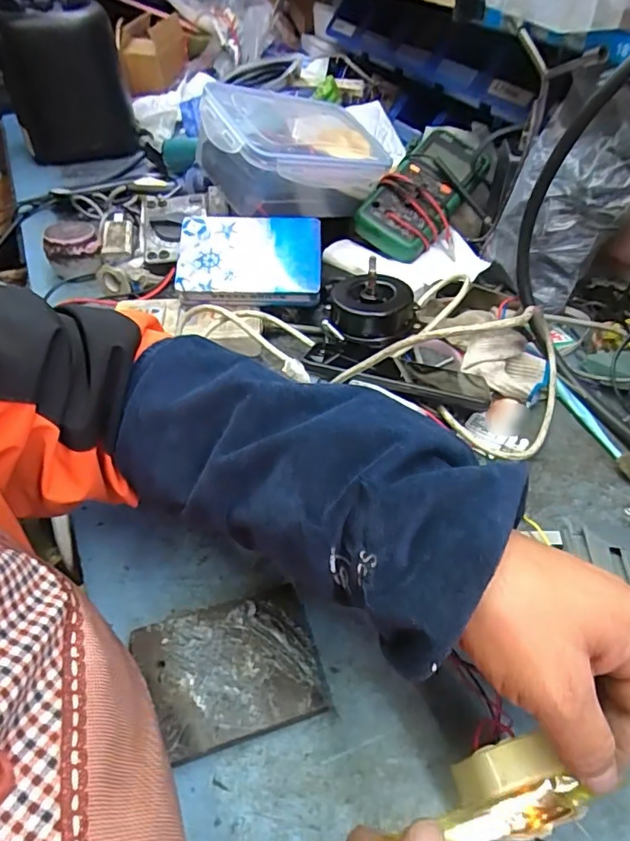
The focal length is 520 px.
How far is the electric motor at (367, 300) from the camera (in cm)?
50.8
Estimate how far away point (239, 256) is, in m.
0.539
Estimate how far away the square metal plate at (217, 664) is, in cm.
32.0
